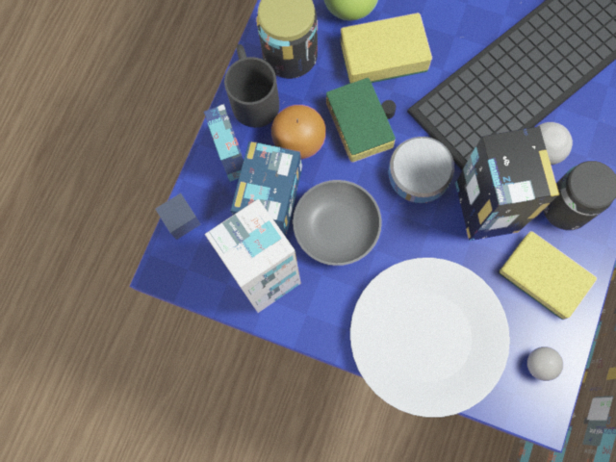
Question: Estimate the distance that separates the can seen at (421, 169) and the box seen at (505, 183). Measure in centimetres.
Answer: roughly 16.7 centimeters

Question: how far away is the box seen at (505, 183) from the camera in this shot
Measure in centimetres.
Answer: roughly 78.3 centimeters

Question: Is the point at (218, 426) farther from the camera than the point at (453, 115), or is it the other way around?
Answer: the point at (218, 426)

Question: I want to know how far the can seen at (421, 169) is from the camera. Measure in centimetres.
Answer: roughly 93.2 centimeters

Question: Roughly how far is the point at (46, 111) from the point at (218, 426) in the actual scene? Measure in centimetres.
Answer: roughly 93.0 centimeters

